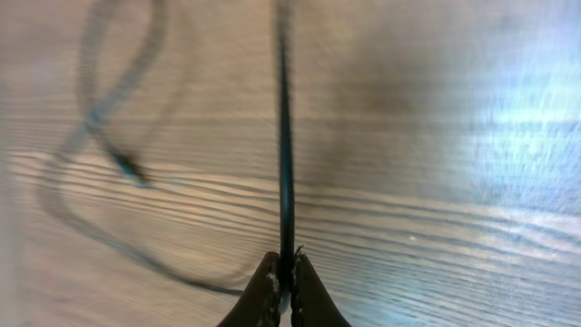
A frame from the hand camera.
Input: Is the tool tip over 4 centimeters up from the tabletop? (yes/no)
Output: Yes
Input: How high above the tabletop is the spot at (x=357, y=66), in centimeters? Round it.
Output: 0 centimeters
